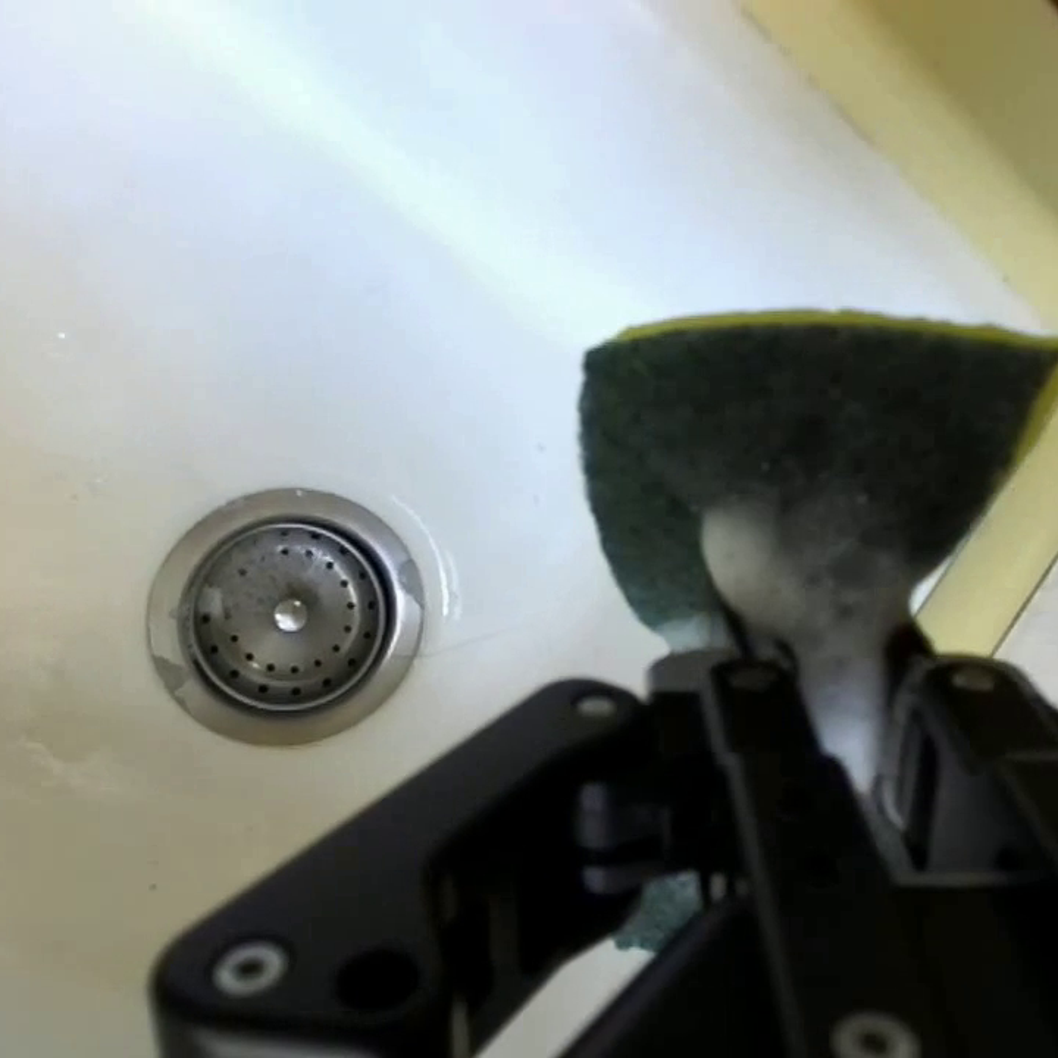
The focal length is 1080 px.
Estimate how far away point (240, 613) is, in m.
0.450
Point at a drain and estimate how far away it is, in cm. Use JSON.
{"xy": [282, 592], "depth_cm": 45.5}
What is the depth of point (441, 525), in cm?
46.7
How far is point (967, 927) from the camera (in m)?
0.091
